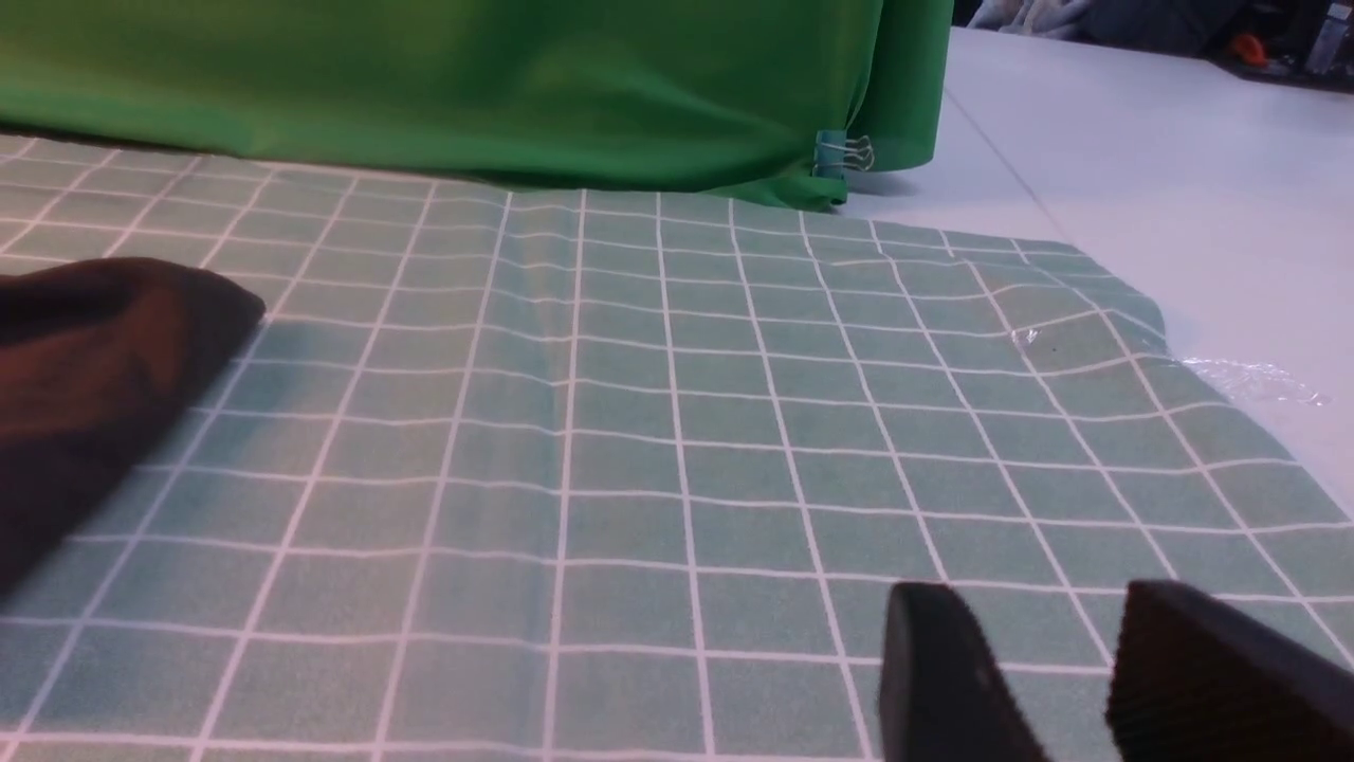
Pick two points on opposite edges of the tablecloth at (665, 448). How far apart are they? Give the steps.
True size ~ 51.1 cm
Endpoints: (164, 448), (1285, 448)
Size in pixels = 1285 - 164 = 1121 px
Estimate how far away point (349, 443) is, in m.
0.400
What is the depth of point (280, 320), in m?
0.471
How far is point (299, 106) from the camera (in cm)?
63.6
